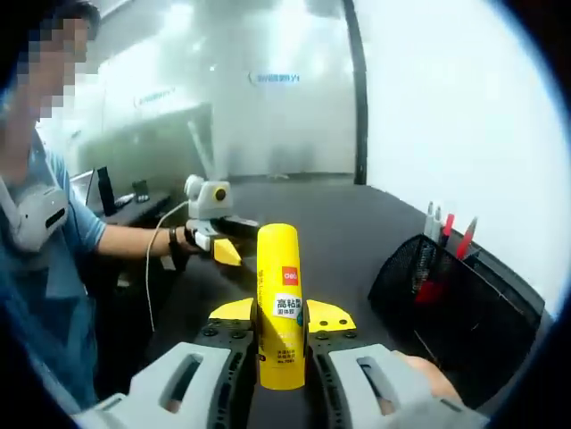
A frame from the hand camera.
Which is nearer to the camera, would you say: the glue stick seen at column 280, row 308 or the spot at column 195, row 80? the glue stick seen at column 280, row 308
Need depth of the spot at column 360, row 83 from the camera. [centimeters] That's 72.5 cm.
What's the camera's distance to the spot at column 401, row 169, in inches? 24.2 in.
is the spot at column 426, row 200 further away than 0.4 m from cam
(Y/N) Y
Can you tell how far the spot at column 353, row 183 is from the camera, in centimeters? About 95.5 cm from the camera.
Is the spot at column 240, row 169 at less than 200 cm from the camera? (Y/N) Y
